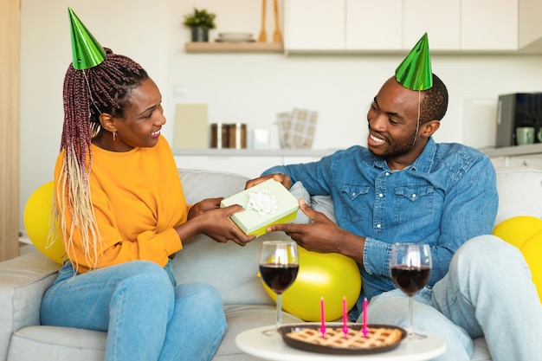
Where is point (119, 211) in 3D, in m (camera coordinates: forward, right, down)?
(2.19, -0.46, 0.09)

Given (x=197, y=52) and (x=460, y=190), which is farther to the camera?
(x=197, y=52)

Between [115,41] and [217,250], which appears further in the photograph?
[115,41]

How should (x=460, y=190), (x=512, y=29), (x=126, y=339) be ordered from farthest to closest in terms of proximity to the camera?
(x=512, y=29), (x=460, y=190), (x=126, y=339)

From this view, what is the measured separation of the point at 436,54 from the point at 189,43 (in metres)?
1.85

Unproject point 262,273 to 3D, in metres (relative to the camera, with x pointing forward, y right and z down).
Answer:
(1.59, -0.02, 0.20)

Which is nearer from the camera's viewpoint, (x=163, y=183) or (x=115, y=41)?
(x=163, y=183)

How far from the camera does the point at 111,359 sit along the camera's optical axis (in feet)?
5.89

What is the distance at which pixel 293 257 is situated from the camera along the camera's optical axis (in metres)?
1.58

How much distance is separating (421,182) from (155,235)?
0.87 m

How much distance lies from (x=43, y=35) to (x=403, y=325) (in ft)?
13.7

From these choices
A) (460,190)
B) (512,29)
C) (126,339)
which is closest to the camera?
(126,339)

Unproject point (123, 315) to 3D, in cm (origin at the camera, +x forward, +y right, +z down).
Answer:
(180, -37, 34)

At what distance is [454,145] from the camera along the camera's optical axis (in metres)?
2.45

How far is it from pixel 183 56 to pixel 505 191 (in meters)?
3.49

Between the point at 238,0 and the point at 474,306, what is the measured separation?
405cm

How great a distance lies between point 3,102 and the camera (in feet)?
12.2

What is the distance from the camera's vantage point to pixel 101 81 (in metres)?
2.18

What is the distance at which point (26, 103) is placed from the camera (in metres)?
5.25

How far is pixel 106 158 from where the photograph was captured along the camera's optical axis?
222cm

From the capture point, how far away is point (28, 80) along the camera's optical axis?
525 cm

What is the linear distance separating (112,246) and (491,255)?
1053mm

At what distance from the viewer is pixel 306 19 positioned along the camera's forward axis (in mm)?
5141
